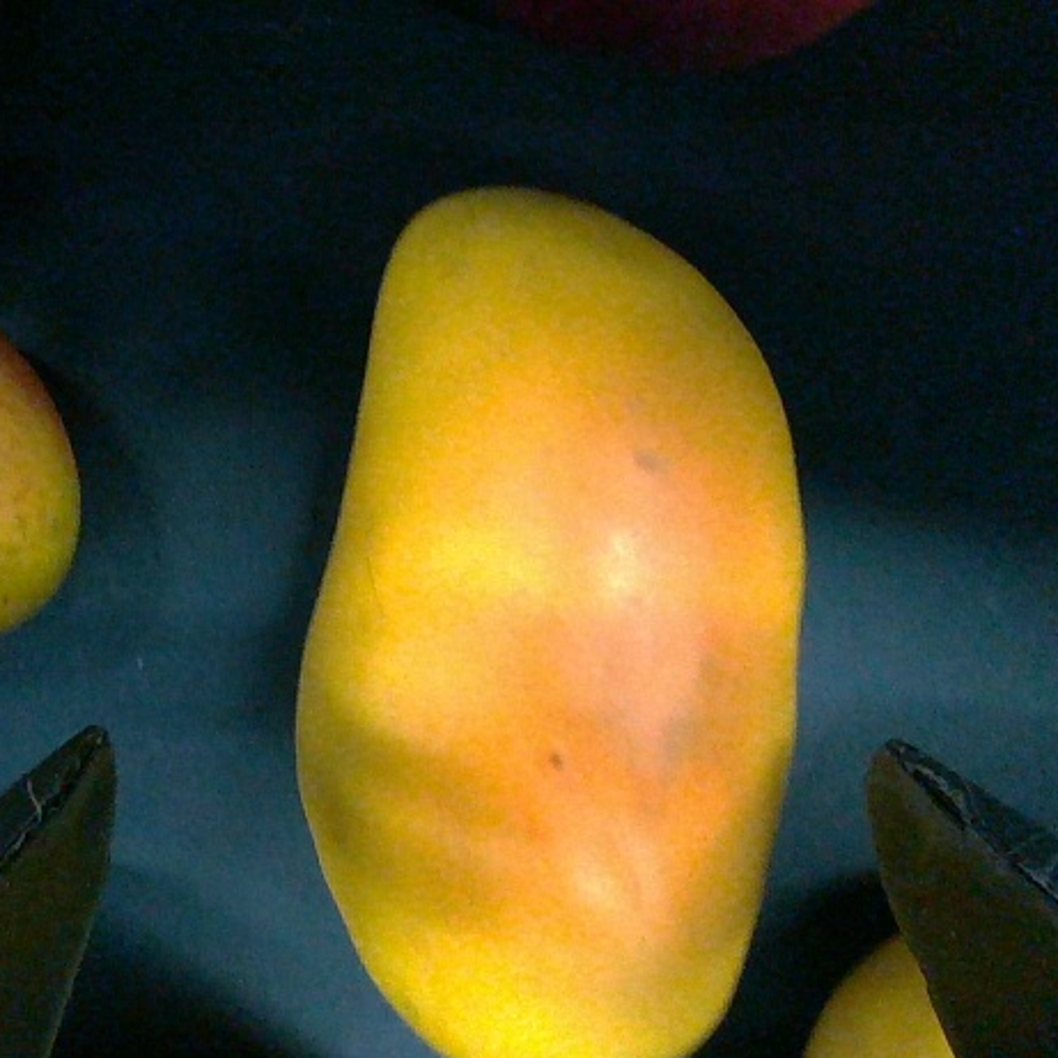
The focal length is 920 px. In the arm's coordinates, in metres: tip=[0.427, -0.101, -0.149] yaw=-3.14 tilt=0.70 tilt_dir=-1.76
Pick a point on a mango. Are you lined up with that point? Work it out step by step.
Mango: pixel (551, 577)
Going straight down, the gripper lands at: (485, 766)
Gap right in the picture ~ 0.005 m
Gap up in the picture ~ 0.020 m
Picture right, in the arm's axes = (cos(yaw), sin(yaw)) = (cos(-3.14), sin(-3.14)) = (-1.000, -0.002)
Picture up, in the arm's axes = (-sin(yaw), cos(yaw)) = (0.002, -1.000)
Move = gap right * picture right + gap up * picture up = 0.005 * (-1.000, -0.002) + 0.020 * (0.002, -1.000) = (-0.005, -0.020) m
New position = tip + move = (0.427, -0.101) + (-0.005, -0.020) = (0.422, -0.121) m
Length of the move = sqrt((-0.005)**2 + (-0.020)**2) = 0.021 m
Lined up (within 0.02 m)? 0.021 >= 0.02, so no
